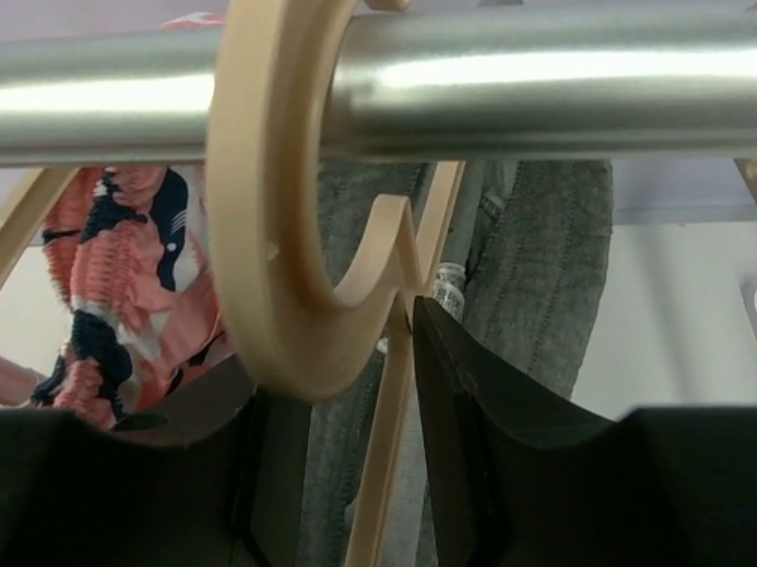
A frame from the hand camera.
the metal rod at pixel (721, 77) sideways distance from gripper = 4 cm to the right.
